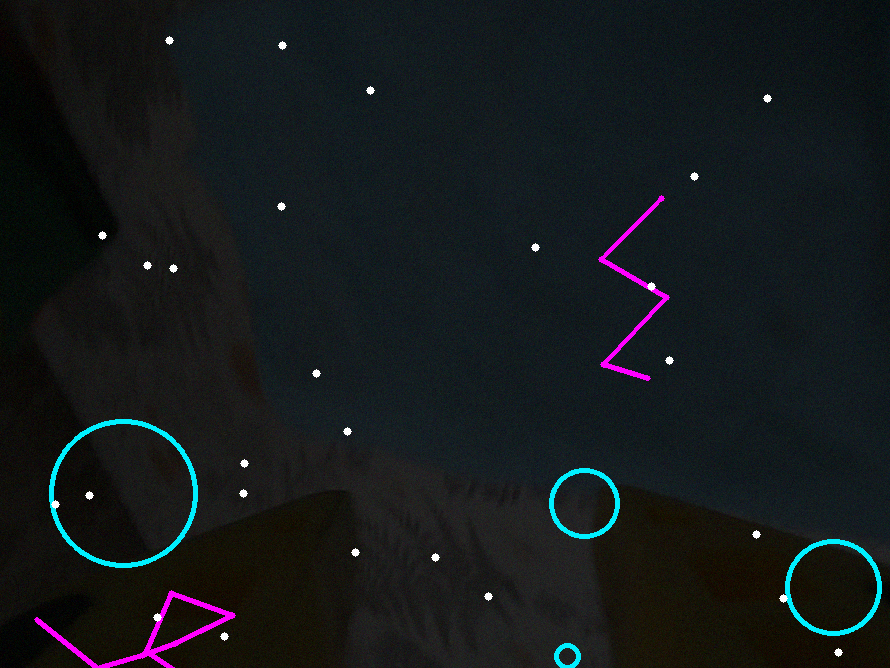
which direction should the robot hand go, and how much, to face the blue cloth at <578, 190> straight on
3 centimeters right; 1 centimeter up.
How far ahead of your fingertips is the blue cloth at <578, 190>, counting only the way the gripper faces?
Approx. 11 centimeters.
